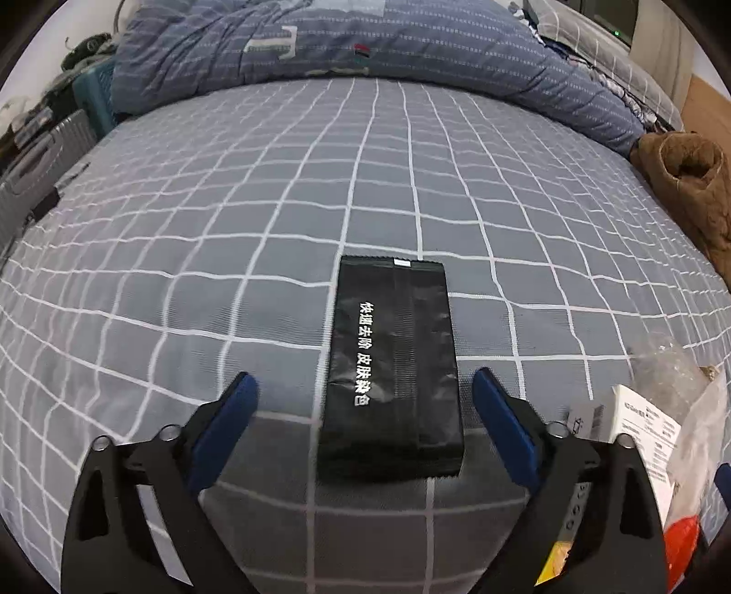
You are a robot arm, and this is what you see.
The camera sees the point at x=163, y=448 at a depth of 5.5 cm.
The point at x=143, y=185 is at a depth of 22.8 cm.
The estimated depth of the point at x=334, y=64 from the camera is 45.0 cm.
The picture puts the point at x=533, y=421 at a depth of 7.2 cm.
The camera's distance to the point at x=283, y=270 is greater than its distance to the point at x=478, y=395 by 4.6 cm.
